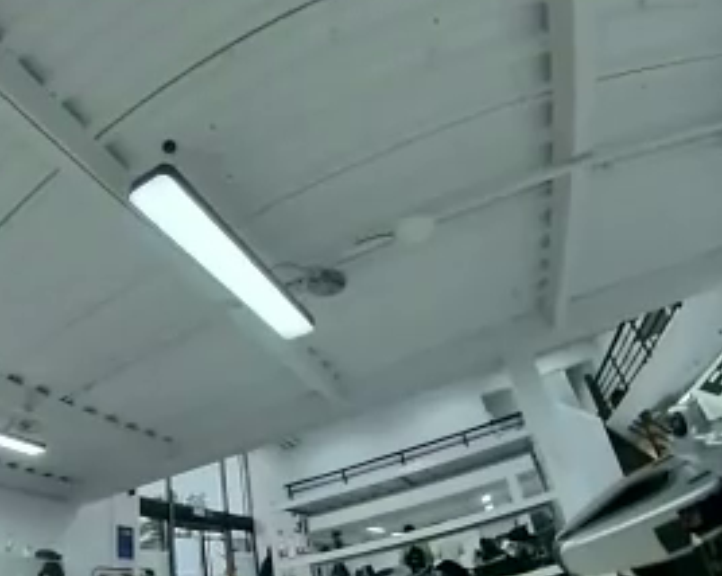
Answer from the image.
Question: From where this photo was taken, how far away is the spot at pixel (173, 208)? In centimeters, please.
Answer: 147 cm

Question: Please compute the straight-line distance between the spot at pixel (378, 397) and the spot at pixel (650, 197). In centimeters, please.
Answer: 266 cm

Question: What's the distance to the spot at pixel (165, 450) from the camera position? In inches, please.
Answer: 152 in

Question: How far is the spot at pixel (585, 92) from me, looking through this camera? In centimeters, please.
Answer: 169 cm

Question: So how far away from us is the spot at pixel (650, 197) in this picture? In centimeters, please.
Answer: 253 cm

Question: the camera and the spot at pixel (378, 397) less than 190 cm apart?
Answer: No

